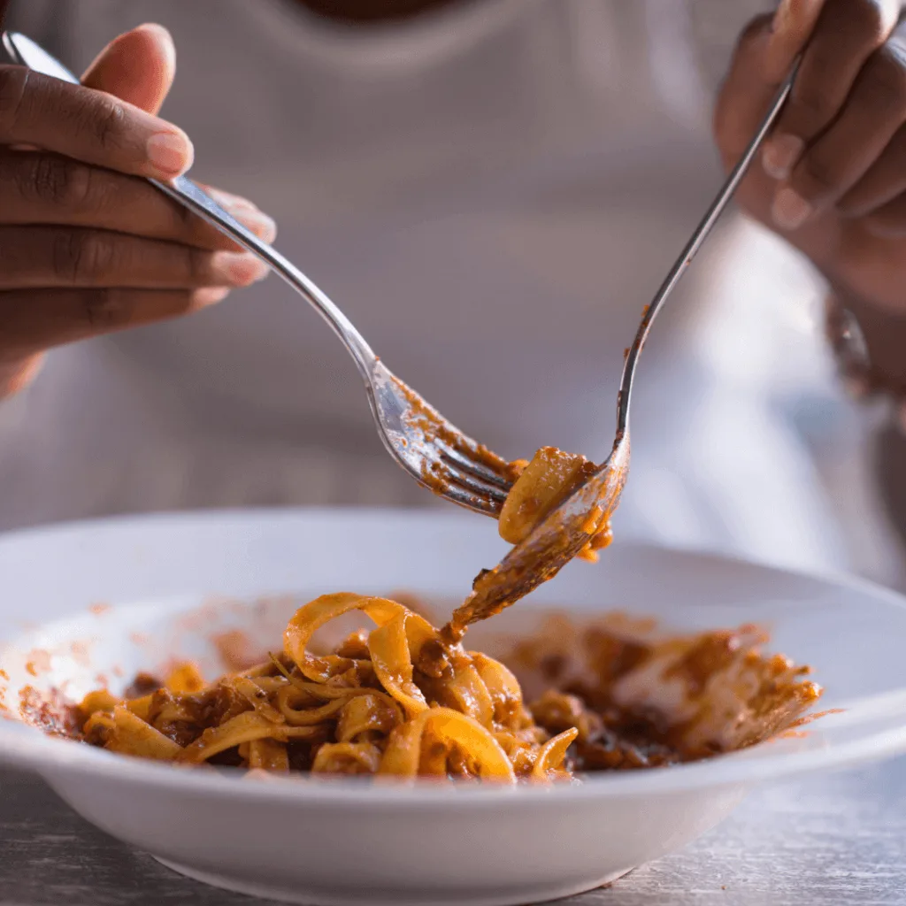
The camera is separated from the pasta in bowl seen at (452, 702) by 40.7 centimetres.
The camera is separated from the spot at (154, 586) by 48.0 centimetres.
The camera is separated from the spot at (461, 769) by 38.8 centimetres.
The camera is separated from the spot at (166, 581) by 48.3 centimetres.
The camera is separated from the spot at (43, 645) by 44.1 centimetres.
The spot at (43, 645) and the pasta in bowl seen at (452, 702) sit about 11.6 centimetres from each other.
